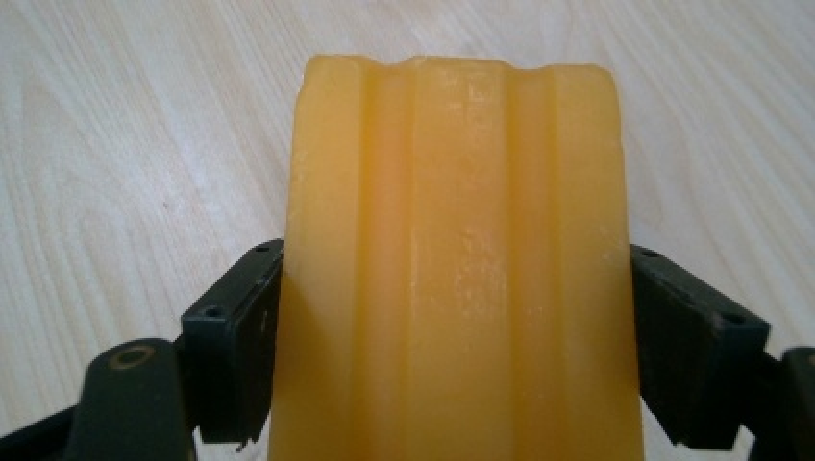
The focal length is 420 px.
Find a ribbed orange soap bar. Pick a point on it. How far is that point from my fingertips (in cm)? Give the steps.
Where the fingertips would meet: at (439, 254), depth ≈ 11.2 cm
Ribbed orange soap bar: at (456, 354), depth ≈ 7.7 cm
Forward = object depth - fingertip depth = 7.7 - 11.2 = -3.5 cm
Right of the fingertips ≈ 0.0 cm
Down from the fingertips ≈ 1.6 cm
Total distance = √(forward² + right² + down²) = √((-3.5)² + 0.0² + 1.6²) = 3.8 cm
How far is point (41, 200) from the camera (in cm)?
13.9
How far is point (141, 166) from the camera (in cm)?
14.2
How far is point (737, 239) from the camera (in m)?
0.144
